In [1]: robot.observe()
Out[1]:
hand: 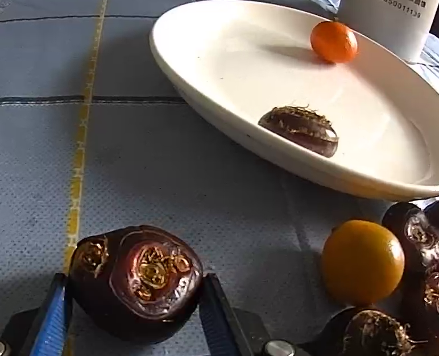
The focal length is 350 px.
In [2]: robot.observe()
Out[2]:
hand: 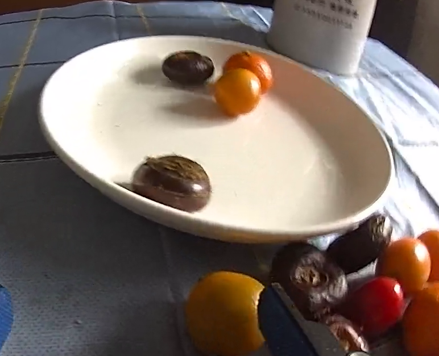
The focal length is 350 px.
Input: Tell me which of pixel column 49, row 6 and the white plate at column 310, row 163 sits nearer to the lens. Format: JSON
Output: {"answer": "white plate at column 310, row 163"}
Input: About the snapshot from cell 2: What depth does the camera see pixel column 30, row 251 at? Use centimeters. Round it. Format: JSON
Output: {"answer_cm": 16}
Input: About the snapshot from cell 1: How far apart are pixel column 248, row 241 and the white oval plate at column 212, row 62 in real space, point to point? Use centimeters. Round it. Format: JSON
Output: {"answer_cm": 15}
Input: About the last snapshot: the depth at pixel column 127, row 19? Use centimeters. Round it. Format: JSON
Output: {"answer_cm": 47}
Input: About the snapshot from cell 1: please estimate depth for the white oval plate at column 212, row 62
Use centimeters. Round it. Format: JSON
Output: {"answer_cm": 26}
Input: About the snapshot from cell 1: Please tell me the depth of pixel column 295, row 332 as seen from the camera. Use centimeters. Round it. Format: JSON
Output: {"answer_cm": 13}
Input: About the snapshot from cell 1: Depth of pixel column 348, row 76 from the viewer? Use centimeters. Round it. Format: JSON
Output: {"answer_cm": 30}
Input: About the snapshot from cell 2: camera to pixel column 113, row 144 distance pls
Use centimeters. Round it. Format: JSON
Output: {"answer_cm": 23}
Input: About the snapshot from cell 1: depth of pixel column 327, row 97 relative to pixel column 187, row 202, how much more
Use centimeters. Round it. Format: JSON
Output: {"answer_cm": 9}
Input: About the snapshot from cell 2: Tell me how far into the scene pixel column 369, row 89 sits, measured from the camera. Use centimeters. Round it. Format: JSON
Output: {"answer_cm": 44}
